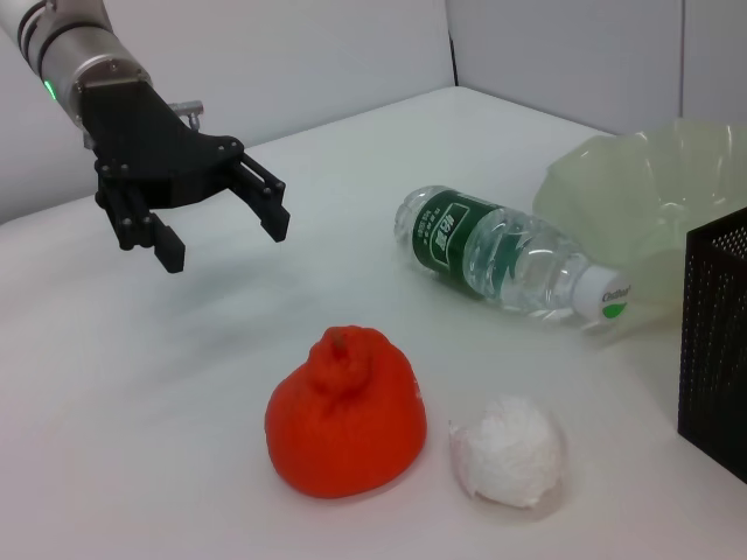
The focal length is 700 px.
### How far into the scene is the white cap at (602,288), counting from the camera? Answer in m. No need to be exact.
~0.40 m

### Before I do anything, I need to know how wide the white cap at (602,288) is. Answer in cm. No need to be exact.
~3 cm

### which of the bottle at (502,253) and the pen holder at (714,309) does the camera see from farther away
The bottle

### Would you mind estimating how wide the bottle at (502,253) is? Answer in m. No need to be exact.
~0.06 m

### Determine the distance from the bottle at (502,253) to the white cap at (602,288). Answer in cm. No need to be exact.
~7 cm

